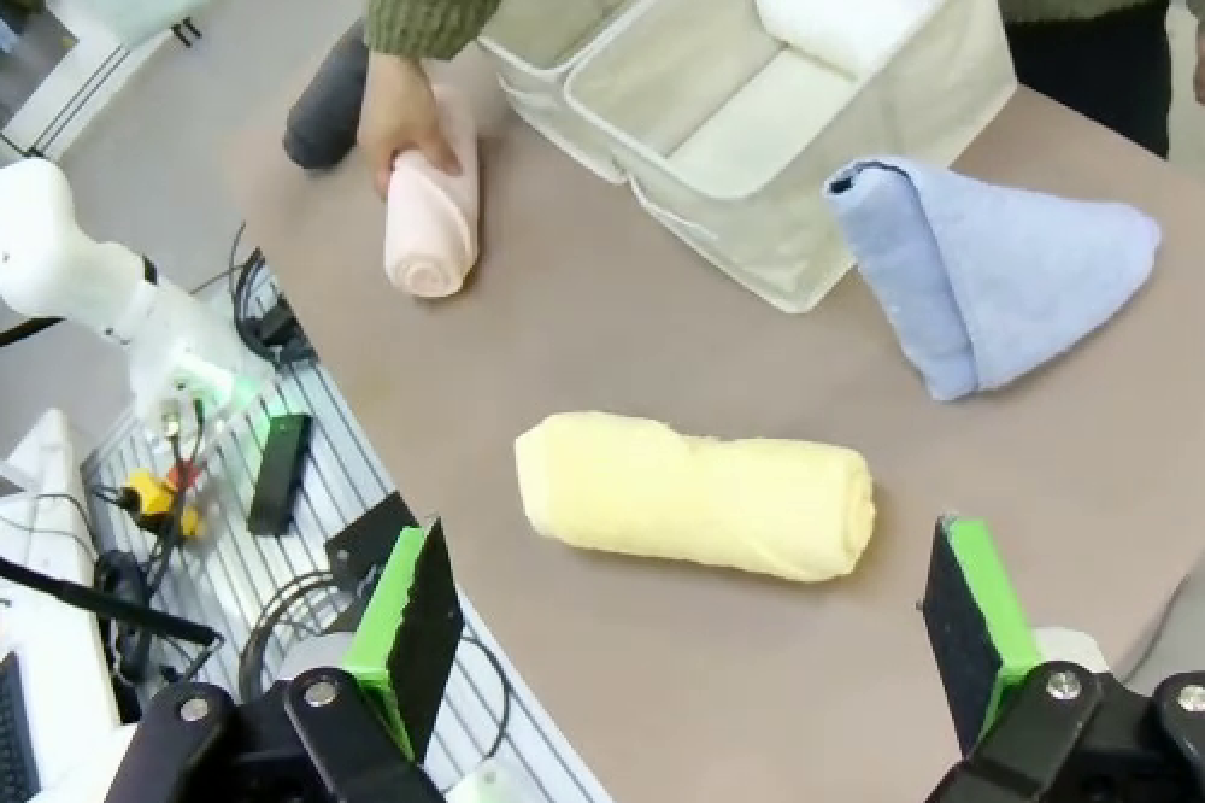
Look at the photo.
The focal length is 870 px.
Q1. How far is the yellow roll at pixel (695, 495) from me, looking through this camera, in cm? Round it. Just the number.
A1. 52

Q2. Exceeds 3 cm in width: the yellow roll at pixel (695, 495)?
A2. Yep

